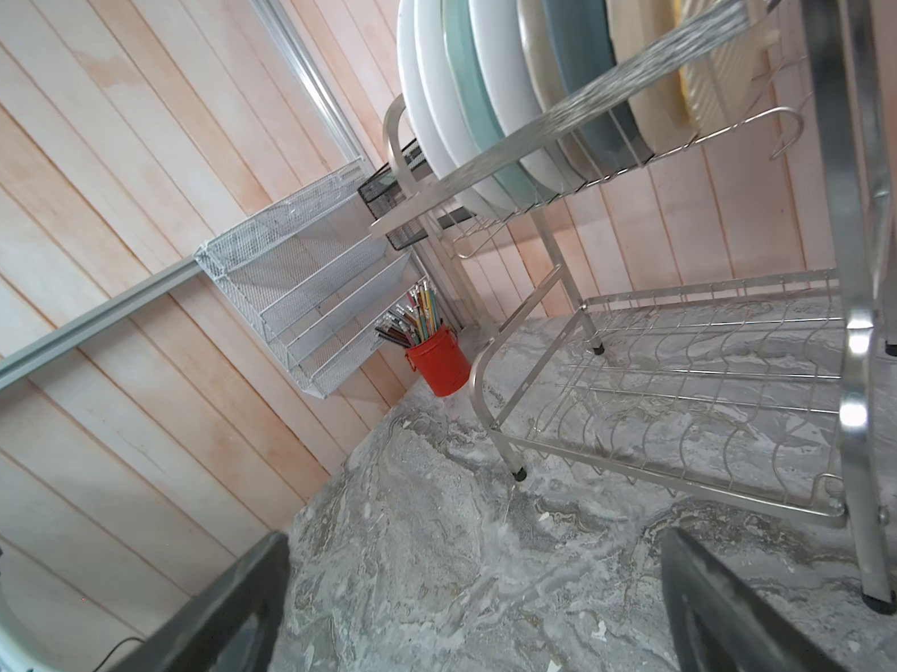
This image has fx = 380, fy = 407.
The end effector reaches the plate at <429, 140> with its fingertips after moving 27 millimeters to the left, 81 millimeters up and 237 millimeters forward.
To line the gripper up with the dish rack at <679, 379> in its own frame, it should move 258 millimeters to the right and 169 millimeters down.
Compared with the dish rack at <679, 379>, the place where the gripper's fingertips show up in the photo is lower.
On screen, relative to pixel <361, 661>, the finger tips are higher.
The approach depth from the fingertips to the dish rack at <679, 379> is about 328 millimeters.
